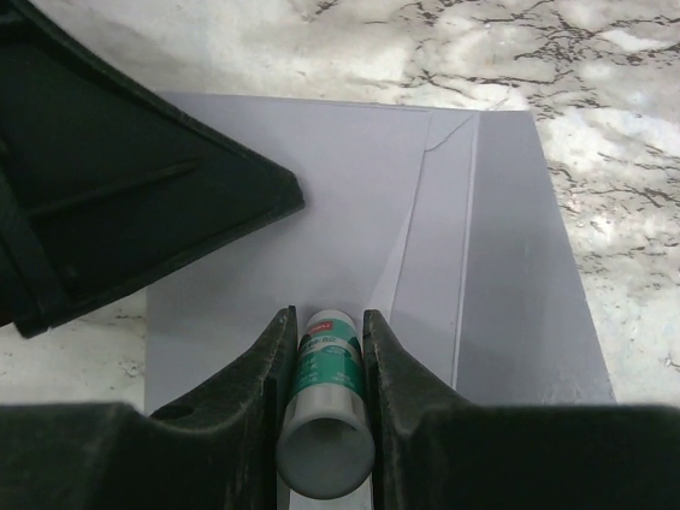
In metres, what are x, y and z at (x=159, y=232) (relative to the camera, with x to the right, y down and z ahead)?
(-0.047, -0.006, 0.126)

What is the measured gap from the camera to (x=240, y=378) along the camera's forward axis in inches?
3.70

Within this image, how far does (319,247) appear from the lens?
0.16m

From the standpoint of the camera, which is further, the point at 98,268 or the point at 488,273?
the point at 488,273

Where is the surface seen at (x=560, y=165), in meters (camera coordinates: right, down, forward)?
(0.075, -0.030, 0.157)

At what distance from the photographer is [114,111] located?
0.12m

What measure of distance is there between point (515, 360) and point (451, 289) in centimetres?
3.4

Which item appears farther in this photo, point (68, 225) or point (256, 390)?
point (68, 225)

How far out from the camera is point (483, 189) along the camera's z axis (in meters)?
0.16

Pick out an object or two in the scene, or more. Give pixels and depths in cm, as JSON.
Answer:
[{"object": "glue stick", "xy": [327, 390], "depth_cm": 10.0}]

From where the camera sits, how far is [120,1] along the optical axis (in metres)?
0.16

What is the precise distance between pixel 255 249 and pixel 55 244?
67 mm

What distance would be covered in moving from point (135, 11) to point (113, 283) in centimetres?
10.4

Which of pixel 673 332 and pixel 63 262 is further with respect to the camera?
pixel 673 332

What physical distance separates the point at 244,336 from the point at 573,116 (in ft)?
0.45

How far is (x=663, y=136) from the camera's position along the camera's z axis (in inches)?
6.05

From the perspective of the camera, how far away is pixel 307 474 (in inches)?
3.73

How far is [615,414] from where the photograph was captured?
0.108 ft
